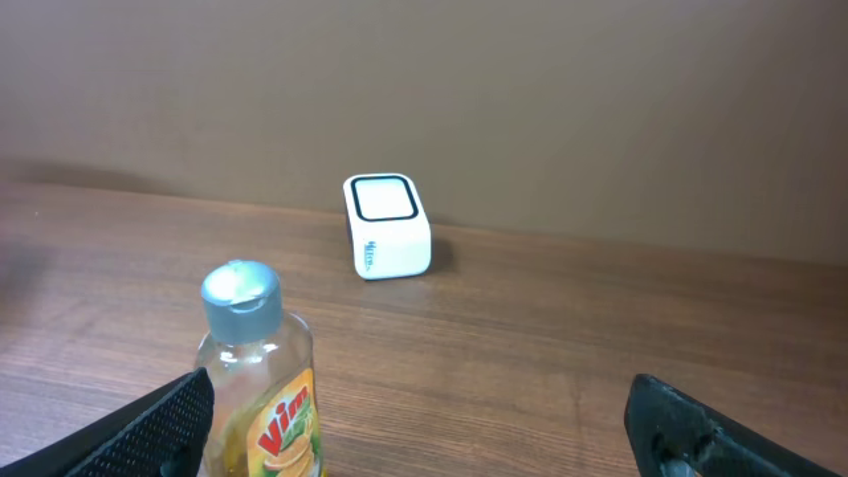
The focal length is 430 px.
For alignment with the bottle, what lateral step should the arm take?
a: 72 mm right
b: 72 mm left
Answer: b
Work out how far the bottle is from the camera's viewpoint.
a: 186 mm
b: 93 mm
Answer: a
